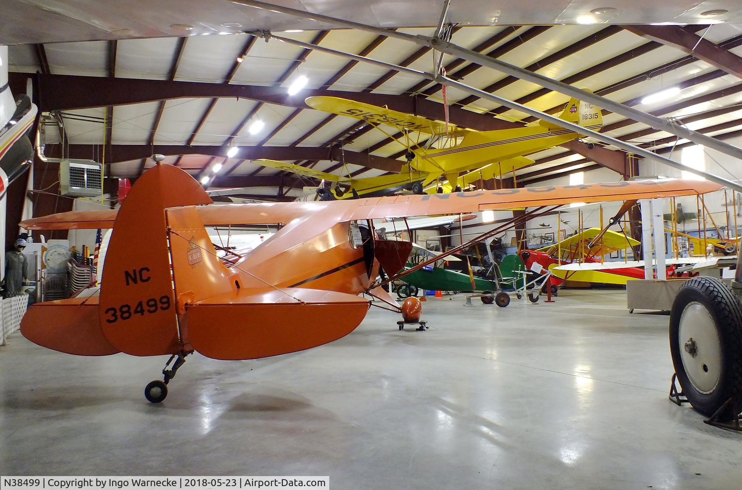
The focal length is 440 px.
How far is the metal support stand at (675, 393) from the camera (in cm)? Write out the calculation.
Edges: (673, 373), (687, 403)
True span ~ 25.8 cm
Span in the image = sqrt((687 - 673)**2 + (403 - 373)**2) = 33 px
Distance = focal length * true span / span in the image = 440 * 25.8 / 33 = 344.0 cm
